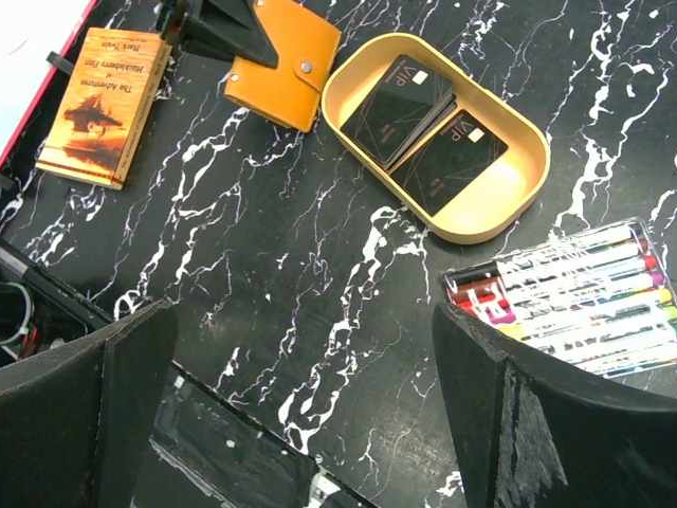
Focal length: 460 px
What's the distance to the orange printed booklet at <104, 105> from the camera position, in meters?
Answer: 0.497
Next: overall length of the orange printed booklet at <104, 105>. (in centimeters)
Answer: 17.7
